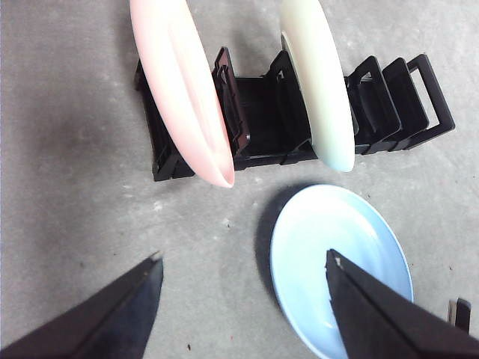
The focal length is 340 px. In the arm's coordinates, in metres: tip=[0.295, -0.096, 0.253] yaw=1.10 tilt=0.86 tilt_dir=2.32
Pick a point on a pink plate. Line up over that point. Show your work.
Pink plate: pixel (167, 37)
Where the gripper would land: (154, 309)
Gap right in the image ≈ -0.034 m (measured parallel to the ground, though from here the point appears right of the landing spot)
Gap up in the image ≈ 0.146 m
Image right, in the arm's axes = (cos(yaw), sin(yaw)) = (cos(1.10), sin(1.10)) = (0.454, 0.891)
Image up, in the arm's axes = (-sin(yaw), cos(yaw)) = (-0.891, 0.454)
Move = gap right · image right + gap up · image up = -0.034 · (0.454, 0.891) + 0.146 · (-0.891, 0.454) = (-0.146, 0.036) m
Goal = tip + move = (0.295, -0.096) + (-0.146, 0.036) = (0.149, -0.060) m
Distance to move = √((-0.146)² + 0.036²) = 0.150 m
Lined up before moving (within 0.02 m)? 0.150 ≥ 0.02, so no
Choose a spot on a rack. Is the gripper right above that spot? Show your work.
Rack: pixel (263, 108)
Where the gripper would land: (154, 309)
Gap right in the image ≈ 0.105 m
Gap up in the image ≈ 0.236 m
Image right, in the arm's axes = (cos(yaw), sin(yaw)) = (cos(1.10), sin(1.10)) = (0.454, 0.891)
Image up, in the arm's axes = (-sin(yaw), cos(yaw)) = (-0.891, 0.454)
Move = gap right · image right + gap up · image up = 0.105 · (0.454, 0.891) + 0.236 · (-0.891, 0.454) = (-0.163, 0.201) m
Goal = tip + move = (0.295, -0.096) + (-0.163, 0.201) = (0.132, 0.105) m
Distance to move = √((-0.163)² + 0.201²) = 0.259 m
Lined up (within 0.02 m)? 0.259 ≥ 0.02, so no
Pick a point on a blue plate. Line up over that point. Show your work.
Blue plate: pixel (326, 217)
Where the gripper would land: (154, 309)
Gap right in the image ≈ 0.200 m
Gap up in the image ≈ 0.113 m
Image right, in the arm's axes = (cos(yaw), sin(yaw)) = (cos(1.10), sin(1.10)) = (0.454, 0.891)
Image up, in the arm's axes = (-sin(yaw), cos(yaw)) = (-0.891, 0.454)
Move = gap right · image right + gap up · image up = 0.200 · (0.454, 0.891) + 0.113 · (-0.891, 0.454) = (-0.010, 0.230) m
Goal = tip + move = (0.295, -0.096) + (-0.010, 0.230) = (0.285, 0.134) m
Distance to move = √((-0.010)² + 0.230²) = 0.230 m
Lined up before moving (within 0.02 m)? 0.230 ≥ 0.02, so no
